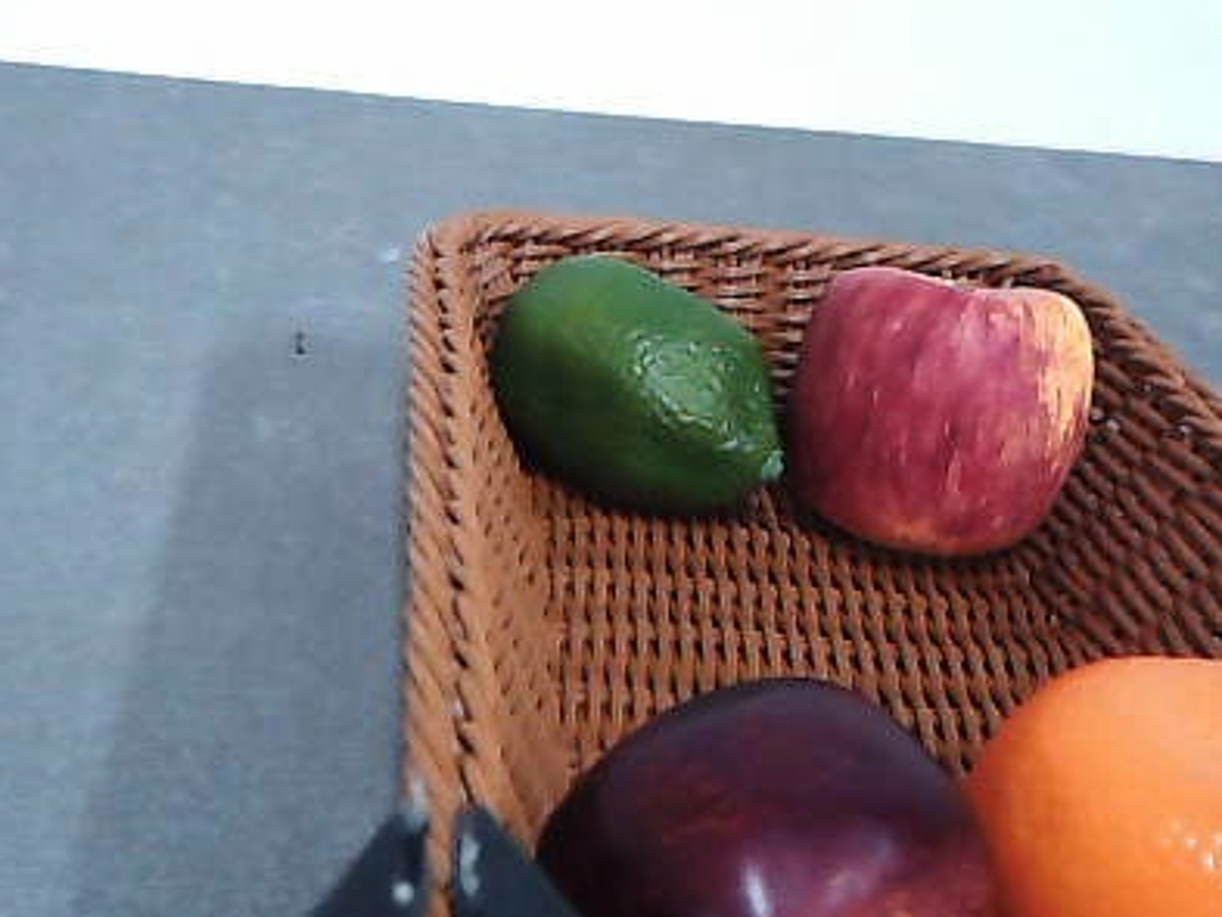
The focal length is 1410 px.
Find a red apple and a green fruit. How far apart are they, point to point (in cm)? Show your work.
Red apple: at (943, 393), depth ≈ 33.0 cm
Green fruit: at (632, 383), depth ≈ 34.8 cm
Gap across the image ≈ 7.0 cm
Depth gap = 34.8 - 33.0 = 1.8 cm
Distance = sqrt(gap across the image^2 + depth gap^2) = sqrt(7.0^2 + 1.8^2) = 7.2 cm
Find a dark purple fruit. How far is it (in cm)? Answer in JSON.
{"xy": [769, 850], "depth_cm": 19.9}
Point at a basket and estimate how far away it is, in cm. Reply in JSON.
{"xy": [570, 617], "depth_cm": 33.4}
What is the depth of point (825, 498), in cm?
35.5
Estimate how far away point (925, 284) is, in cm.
34.0
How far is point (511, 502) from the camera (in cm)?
34.1
